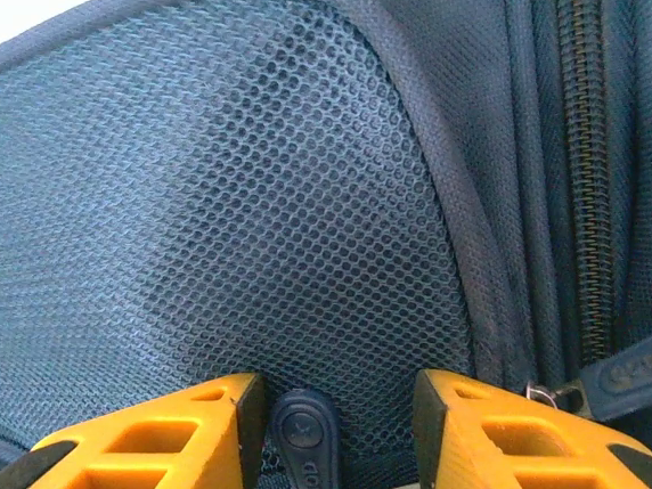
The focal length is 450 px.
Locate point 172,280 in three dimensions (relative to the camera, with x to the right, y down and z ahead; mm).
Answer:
(-30, 7, 89)

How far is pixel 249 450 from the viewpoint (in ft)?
0.279

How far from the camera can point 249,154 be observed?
81 mm

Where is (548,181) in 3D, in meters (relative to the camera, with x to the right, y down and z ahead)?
(0.050, -0.014, 0.098)

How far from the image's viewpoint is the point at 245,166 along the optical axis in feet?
0.269

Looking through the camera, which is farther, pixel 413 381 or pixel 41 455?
pixel 413 381

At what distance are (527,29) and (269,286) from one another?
7.4 cm

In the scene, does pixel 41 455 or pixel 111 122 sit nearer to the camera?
pixel 41 455

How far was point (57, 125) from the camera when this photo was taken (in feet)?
0.290

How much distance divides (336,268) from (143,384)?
0.051 meters

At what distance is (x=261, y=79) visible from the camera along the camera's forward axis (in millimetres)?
78

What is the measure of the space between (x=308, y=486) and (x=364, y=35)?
89mm

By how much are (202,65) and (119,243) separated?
0.038 m

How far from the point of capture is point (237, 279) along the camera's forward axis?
3.48 inches

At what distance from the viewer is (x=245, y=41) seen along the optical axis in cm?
7.6

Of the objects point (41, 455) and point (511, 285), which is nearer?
point (41, 455)

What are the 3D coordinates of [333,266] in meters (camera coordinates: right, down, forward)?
(0.001, 0.004, 0.086)

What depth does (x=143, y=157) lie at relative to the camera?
84 mm

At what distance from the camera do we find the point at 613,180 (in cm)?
9.3
